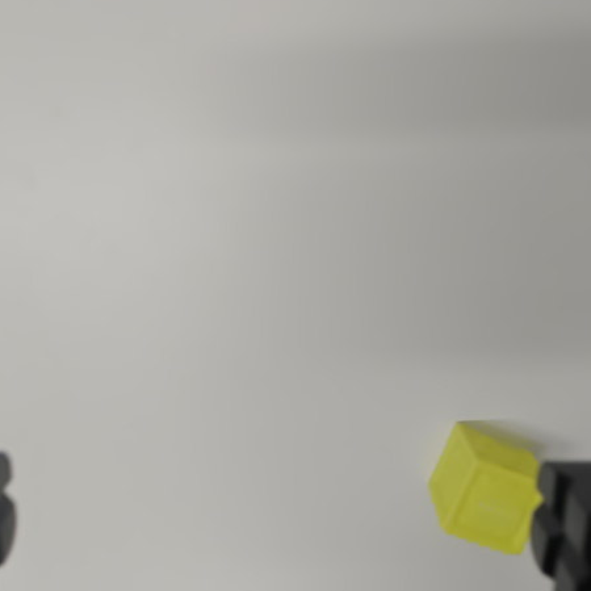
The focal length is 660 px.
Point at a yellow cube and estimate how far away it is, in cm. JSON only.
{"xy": [485, 487], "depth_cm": 42.4}
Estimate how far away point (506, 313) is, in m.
0.45
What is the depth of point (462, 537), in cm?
43.4
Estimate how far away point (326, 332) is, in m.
0.46
